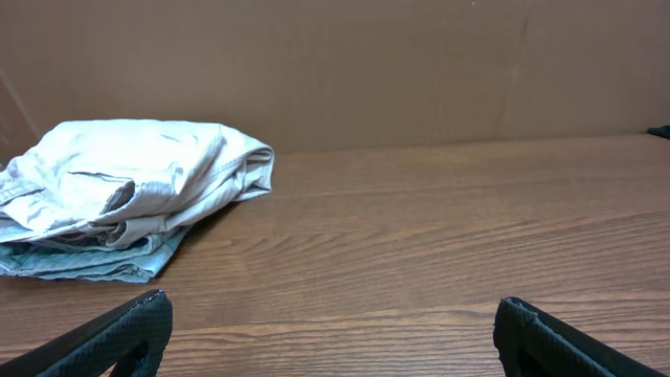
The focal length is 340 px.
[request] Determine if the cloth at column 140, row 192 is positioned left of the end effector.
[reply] Yes.
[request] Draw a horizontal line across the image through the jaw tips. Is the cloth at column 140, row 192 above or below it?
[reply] Above.
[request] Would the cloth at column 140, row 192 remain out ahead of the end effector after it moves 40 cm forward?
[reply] No.
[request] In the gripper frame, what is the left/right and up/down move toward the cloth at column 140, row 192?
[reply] 16.4 cm to the left, then 5.5 cm down.
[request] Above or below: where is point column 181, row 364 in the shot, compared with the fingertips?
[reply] Below.
